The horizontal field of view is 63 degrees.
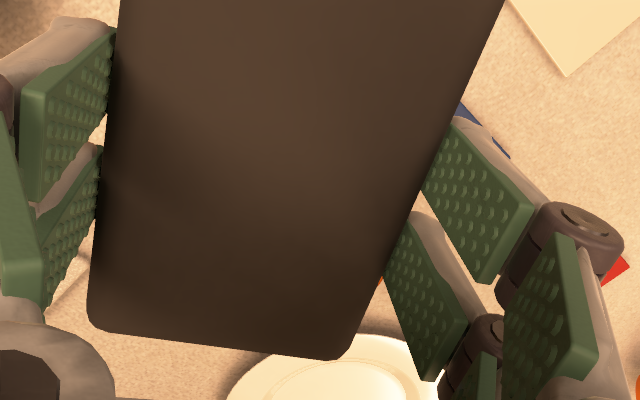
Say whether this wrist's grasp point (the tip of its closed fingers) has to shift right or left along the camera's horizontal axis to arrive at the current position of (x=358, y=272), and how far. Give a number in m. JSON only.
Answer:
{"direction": "right", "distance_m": 0.023}

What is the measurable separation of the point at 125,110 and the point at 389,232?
2.80 inches

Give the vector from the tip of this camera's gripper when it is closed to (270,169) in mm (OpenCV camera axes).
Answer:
(1, -4, -5)

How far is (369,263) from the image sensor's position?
141 mm

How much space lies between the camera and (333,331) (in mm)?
153

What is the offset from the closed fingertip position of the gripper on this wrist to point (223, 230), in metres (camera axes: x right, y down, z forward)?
(-0.012, 0.011, 0.002)

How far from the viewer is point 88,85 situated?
0.332 feet

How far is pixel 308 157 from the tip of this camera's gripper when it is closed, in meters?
0.013

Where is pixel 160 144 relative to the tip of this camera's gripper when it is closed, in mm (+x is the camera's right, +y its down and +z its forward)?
(-23, -9, -11)

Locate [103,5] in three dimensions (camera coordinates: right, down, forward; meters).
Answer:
(-0.180, -0.162, 0.432)

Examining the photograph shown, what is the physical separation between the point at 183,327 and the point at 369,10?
0.097 metres

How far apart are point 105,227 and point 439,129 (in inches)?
3.34

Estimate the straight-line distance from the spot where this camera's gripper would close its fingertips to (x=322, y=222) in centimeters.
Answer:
1.7

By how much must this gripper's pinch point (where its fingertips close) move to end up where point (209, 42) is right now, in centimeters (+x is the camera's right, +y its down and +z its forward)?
(-1.0, -2.9, -2.1)

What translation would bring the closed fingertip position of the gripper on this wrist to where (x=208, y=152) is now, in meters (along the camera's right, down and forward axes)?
(-0.013, -0.007, -0.009)

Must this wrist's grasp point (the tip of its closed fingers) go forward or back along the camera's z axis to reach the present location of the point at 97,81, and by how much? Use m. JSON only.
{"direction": "back", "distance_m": 0.024}

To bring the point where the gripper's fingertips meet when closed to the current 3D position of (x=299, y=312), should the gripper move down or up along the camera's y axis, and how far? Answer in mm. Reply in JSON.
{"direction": "down", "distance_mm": 36}

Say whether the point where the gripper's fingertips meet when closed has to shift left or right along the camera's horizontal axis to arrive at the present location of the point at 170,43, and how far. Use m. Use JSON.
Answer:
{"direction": "left", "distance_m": 0.018}

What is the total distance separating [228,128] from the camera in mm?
117

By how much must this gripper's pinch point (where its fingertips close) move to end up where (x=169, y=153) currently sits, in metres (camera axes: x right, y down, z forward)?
(-0.022, -0.007, -0.010)
